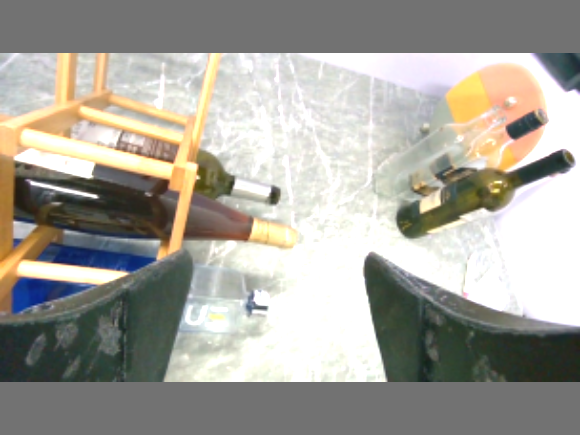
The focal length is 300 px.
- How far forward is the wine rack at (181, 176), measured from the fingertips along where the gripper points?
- About 0.08 m.
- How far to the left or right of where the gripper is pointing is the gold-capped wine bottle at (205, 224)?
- Left 0.08 m.
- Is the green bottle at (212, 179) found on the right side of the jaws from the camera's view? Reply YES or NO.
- NO.
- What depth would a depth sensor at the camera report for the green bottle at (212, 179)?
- About 0.38 m.
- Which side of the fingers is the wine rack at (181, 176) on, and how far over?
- Left 0.08 m.
